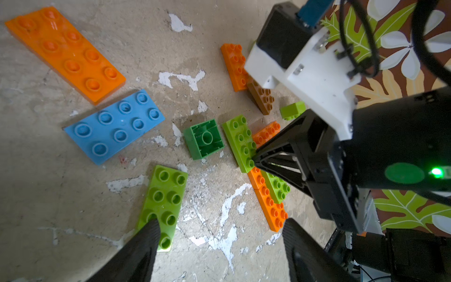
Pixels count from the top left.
> Sighting down the gripper, is the blue brick @ (104,132) within 4.2 cm of that line?
A) Yes
B) No
B) No
> I need to point straight at the long orange brick @ (43,29). How much left/right, how much up/down?
A) 12.5 cm to the right, 10.2 cm down
B) 12.5 cm to the left, 10.2 cm up
C) 12.5 cm to the right, 10.2 cm up
D) 12.5 cm to the left, 10.2 cm down
B) 12.5 cm to the left, 10.2 cm up
> Should the TCP slide left or right to align with the lime brick @ (165,194)?
A) left
B) right
A) left
